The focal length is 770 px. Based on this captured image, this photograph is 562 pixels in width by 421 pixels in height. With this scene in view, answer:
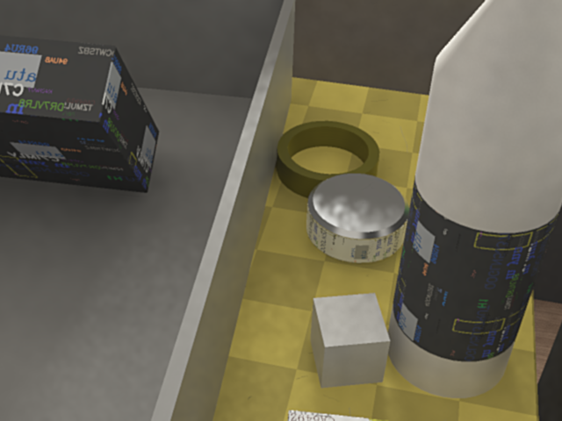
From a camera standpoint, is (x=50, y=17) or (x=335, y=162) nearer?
(x=335, y=162)

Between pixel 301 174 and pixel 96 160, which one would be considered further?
pixel 301 174

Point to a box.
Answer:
[23,109]

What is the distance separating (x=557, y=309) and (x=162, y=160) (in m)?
1.402

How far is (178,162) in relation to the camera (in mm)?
736

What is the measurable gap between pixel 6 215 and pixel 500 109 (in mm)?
451

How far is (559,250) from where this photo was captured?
1775 mm

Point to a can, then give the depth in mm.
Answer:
(356,217), 631 mm

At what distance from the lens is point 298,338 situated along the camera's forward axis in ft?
1.893

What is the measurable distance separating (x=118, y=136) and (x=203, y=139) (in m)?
0.177

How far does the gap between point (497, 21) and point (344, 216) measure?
26.9 cm

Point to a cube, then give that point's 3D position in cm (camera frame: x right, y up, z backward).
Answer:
[349,340], at (4.6, -8.8, -51.9)

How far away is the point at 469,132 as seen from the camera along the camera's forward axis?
0.408 m

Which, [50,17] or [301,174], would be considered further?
[50,17]

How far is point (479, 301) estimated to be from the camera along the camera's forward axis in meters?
0.476

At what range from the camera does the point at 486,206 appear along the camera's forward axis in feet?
1.411

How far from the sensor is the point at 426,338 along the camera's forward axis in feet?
1.684

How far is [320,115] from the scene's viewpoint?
2.658 feet

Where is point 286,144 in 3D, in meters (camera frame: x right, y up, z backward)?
(0.005, 0.062, -0.727)

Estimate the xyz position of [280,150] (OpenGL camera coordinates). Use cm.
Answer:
(0.0, 5.6, -71.9)
